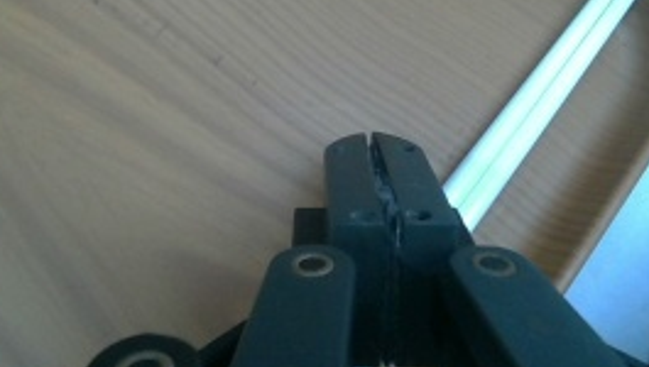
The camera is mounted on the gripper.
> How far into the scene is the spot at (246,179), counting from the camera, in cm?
11 cm.
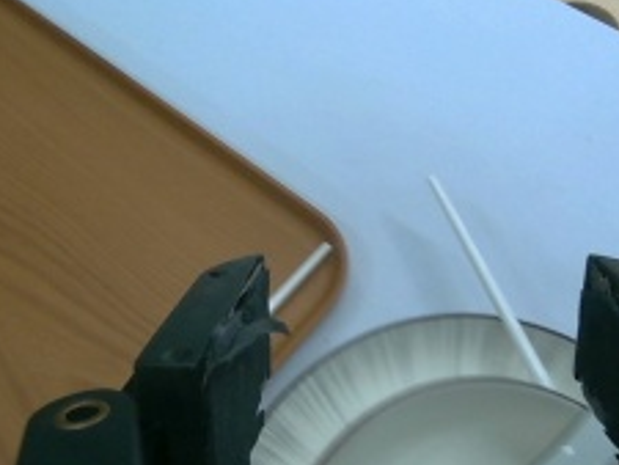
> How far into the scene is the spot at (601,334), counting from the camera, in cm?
9 cm.
